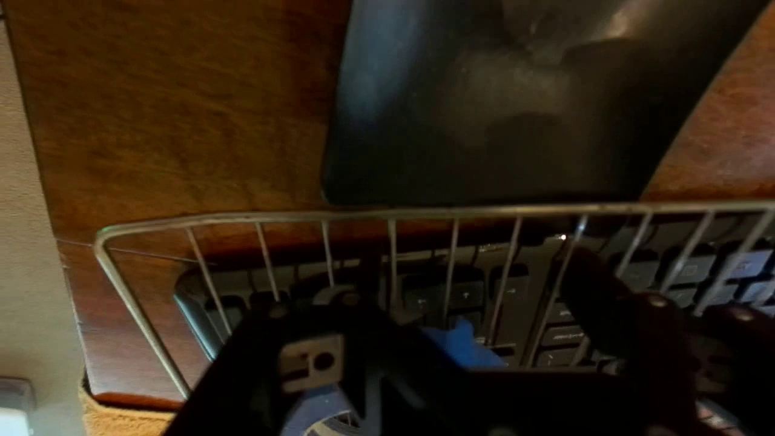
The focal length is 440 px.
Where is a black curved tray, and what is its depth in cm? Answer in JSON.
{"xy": [514, 132], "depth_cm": 11.8}
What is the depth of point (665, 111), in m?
0.117
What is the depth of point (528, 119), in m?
0.116
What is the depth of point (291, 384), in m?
0.114
